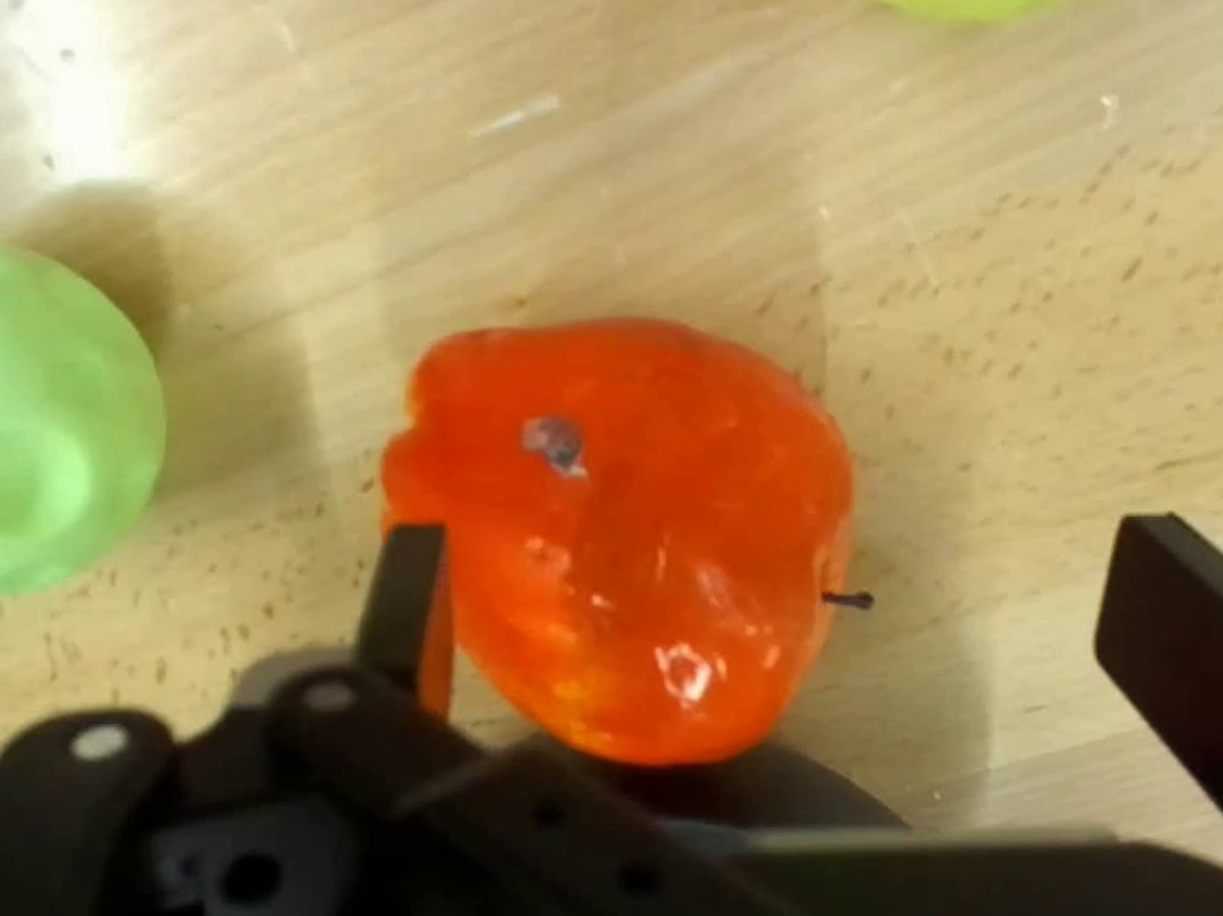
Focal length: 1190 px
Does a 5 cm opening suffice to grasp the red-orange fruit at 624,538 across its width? No.
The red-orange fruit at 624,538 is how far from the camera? I'd estimate 181 mm.
